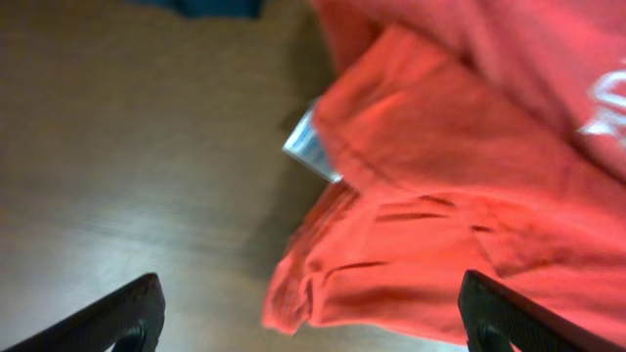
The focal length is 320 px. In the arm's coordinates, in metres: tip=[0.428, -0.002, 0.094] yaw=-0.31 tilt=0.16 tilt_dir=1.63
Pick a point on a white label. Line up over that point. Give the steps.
White label: at (312, 147)
Spot straight below the gripper: (322, 181)
Offset right in the image ≈ -0.005 m
Offset up in the image ≈ 0.023 m
Image right, in the arm's axes = (cos(yaw), sin(yaw)) = (cos(-0.31), sin(-0.31)) = (0.952, -0.305)
Image up, in the arm's axes = (-sin(yaw), cos(yaw)) = (0.305, 0.952)
Move = offset right × image right + offset up × image up = -0.005 × (0.952, -0.305) + 0.023 × (0.305, 0.952) = (0.002, 0.023) m
Goal = tip + move = (0.428, -0.002) + (0.002, 0.023) = (0.430, 0.021) m
Length of the move = √(0.002² + 0.023²) = 0.023 m
Lined up to begin with (within 0.02 m)? 0.023 ≥ 0.02, so no
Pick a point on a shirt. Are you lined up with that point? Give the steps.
Shirt: at (411, 243)
Spot straight below the gripper: (322, 181)
Offset right in the image ≈ 0.056 m
Offset up in the image ≈ -0.041 m
Image right, in the arm's axes = (cos(yaw), sin(yaw)) = (cos(-0.31), sin(-0.31)) = (0.952, -0.305)
Image up, in the arm's axes = (-sin(yaw), cos(yaw)) = (0.305, 0.952)
Move = offset right × image right + offset up × image up = 0.056 × (0.952, -0.305) + (-0.041) × (0.305, 0.952) = (0.041, -0.056) m
Goal = tip + move = (0.428, -0.002) + (0.041, -0.056) = (0.469, -0.058) m
Length of the move = √(0.041² + (-0.056)²) = 0.069 m
Lined up (within 0.02 m)? 0.069 ≥ 0.02, so no
